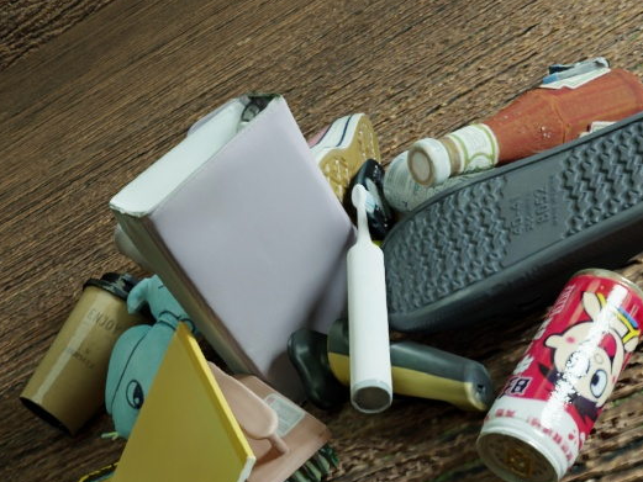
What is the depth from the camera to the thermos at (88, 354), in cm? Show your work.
Opposite edges: (134, 277), (48, 423)
Physical span across the line of sight ~ 15.5 cm
Span in the image = sqrt((134 - 48)**2 + (423 - 277)**2) = 169 px
Focal length ~ 1130 px
Depth = focal length * physical span / span in the image = 1130 * 15.5 / 169 = 103.6 cm
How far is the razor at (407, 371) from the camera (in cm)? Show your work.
Opposite edges: (293, 366), (485, 367)
Physical span across the line of sight ~ 13.0 cm
Span in the image = sqrt((485 - 293)**2 + (367 - 366)**2) = 192 px
Depth = focal length * physical span / span in the image = 1130 * 13.0 / 192 = 76.5 cm
